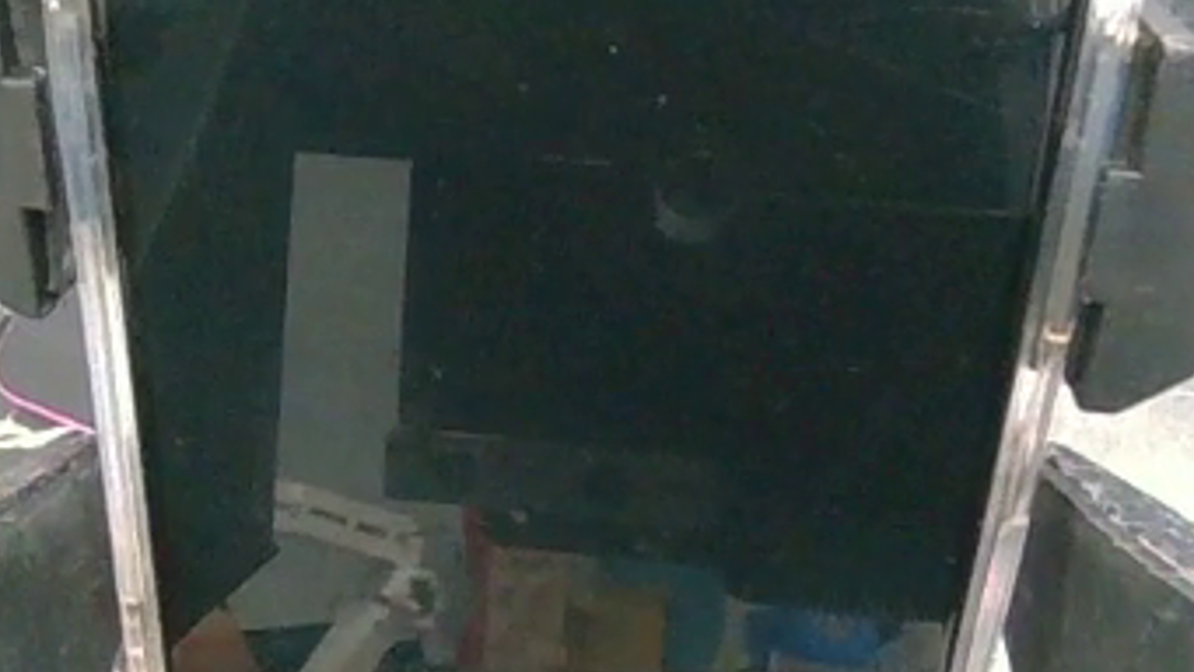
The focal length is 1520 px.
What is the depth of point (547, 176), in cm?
11.2
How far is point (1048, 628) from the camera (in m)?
0.131
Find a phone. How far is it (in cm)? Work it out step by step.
Pixel: (597, 43)
Edge pixels: (64, 168), (1125, 168)
Span in pixels = 1125 - 64 = 1061 px
Actual span: about 7.9 cm
Distance = focal length * actual span / span in pixels = 1520 * 7.9 / 1061 = 11.3 cm
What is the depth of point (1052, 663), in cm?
13.0
